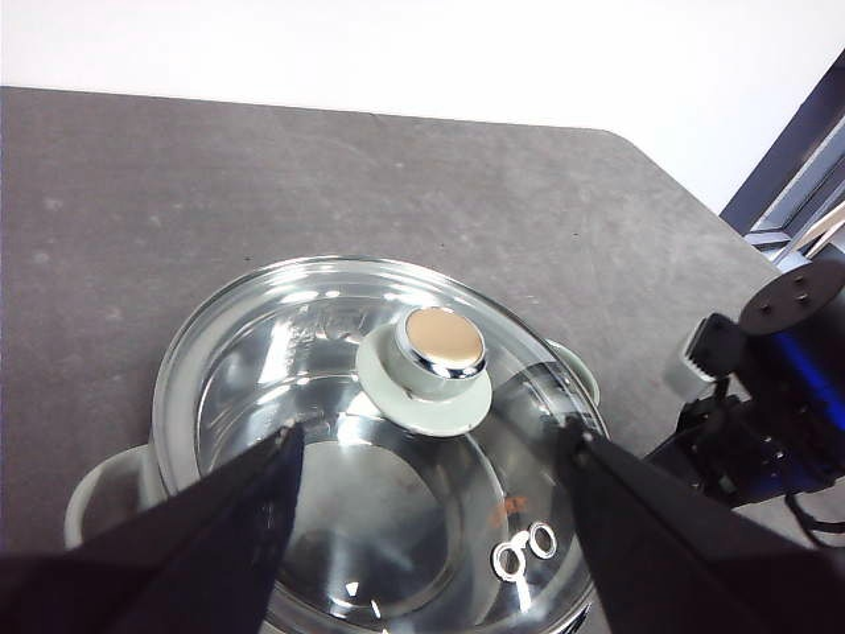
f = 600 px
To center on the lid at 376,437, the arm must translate left.
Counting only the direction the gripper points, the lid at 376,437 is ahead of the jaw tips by 24.4 cm.
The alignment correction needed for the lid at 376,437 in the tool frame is 3.8 cm to the left and 15.1 cm down.
